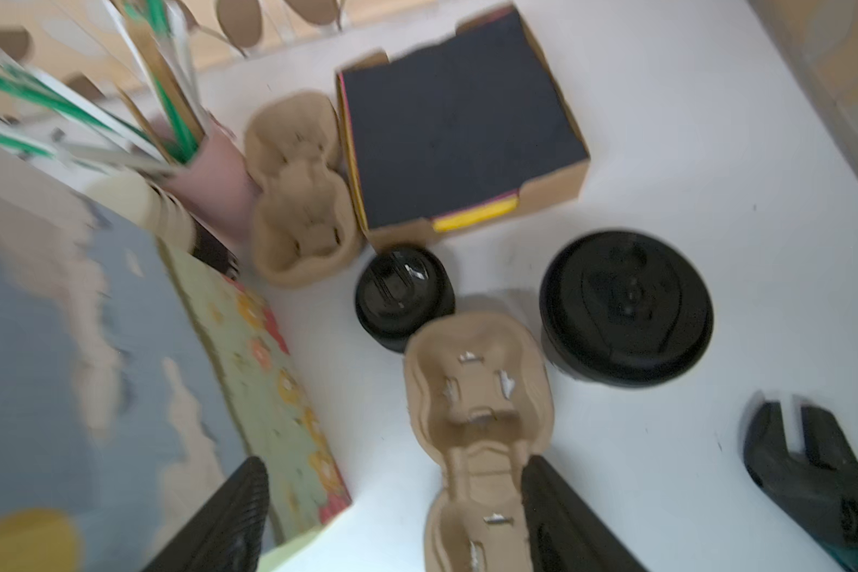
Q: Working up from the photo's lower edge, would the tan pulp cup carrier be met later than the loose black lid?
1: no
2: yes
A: 1
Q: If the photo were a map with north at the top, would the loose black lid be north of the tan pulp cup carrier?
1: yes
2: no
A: 1
